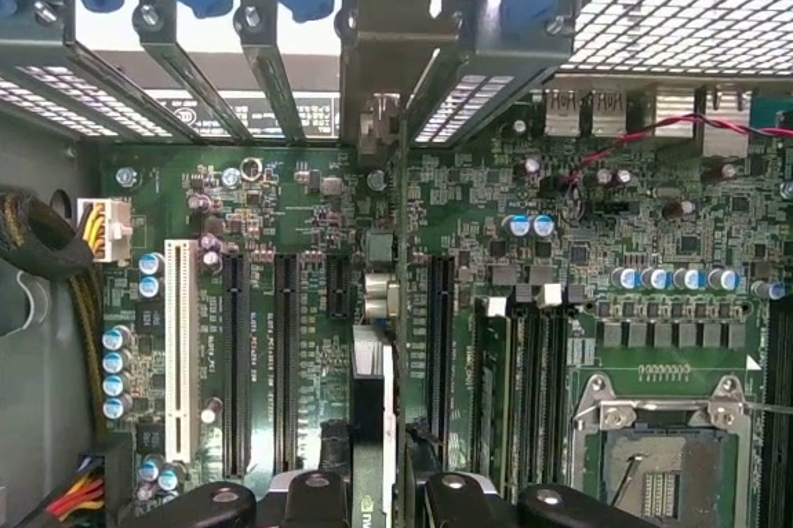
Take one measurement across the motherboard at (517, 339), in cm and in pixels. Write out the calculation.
Physical size ≈ 27.3 cm
Endpoints: (105, 319), (768, 352)
Size in the image = √((768 − 105)² + (352 − 319)²) = 664 px
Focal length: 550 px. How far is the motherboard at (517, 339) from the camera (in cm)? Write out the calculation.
Depth = focal length × physical size ÷ size in the image = 550 × 27.3 ÷ 664 = 22.6 cm
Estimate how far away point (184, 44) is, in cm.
11.4
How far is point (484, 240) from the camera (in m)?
0.220
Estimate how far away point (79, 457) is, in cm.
21.1
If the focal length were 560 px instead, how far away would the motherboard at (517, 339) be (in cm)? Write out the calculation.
Depth = focal length × physical size ÷ size in the image = 560 × 27.3 ÷ 664 = 23.0 cm
